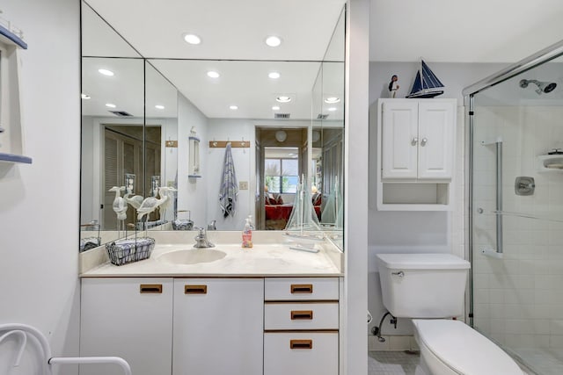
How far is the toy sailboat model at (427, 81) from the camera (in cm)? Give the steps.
Opposite edges: (411, 87), (444, 87)
Actual size ≈ 25.6 cm
Size in the image = 444 - 411 = 33 px
Focal length ≈ 240 px
Depth = focal length * actual size / size in the image = 240 * 25.6 / 33 = 186.2 cm
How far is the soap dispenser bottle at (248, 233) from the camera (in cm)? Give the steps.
Opposite edges: (249, 216), (249, 248)
Actual size ≈ 24.4 cm
Size in the image = 248 - 216 = 32 px
Depth = focal length * actual size / size in the image = 240 * 24.4 / 32 = 183.0 cm
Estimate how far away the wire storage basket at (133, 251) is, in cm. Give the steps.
Opposite edges: (107, 255), (155, 243)
Actual size ≈ 29.7 cm
Size in the image = sqrt((155 - 107)^2 + (255 - 243)^2) = 49 px
Depth = focal length * actual size / size in the image = 240 * 29.7 / 49 = 145.5 cm
